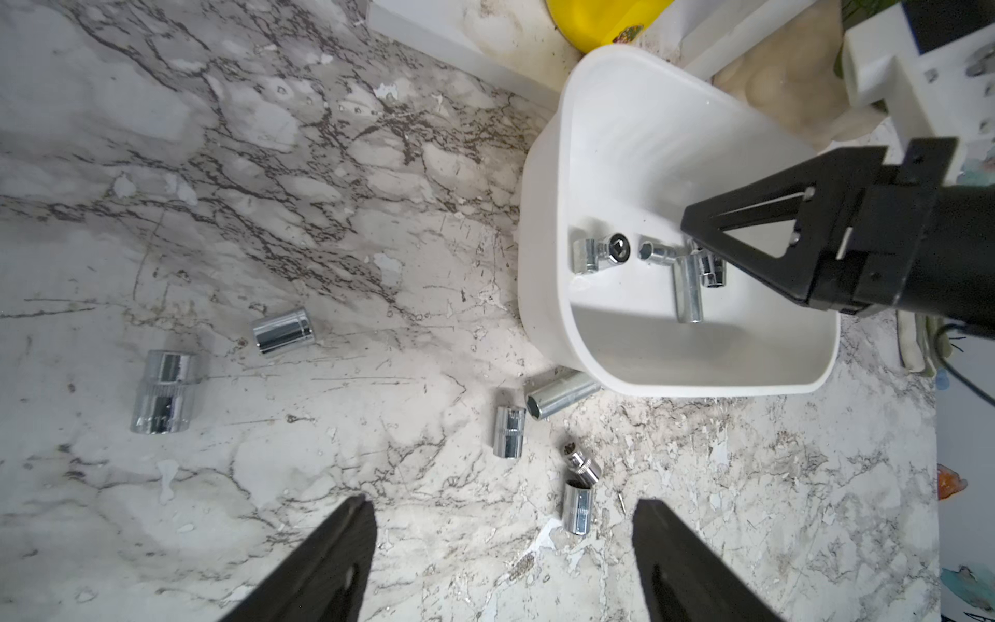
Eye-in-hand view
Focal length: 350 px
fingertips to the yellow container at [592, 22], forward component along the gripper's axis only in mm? about 189 millimeters
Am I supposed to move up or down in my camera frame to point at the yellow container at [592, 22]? up
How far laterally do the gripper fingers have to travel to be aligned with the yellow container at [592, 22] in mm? 52 millimeters to the right
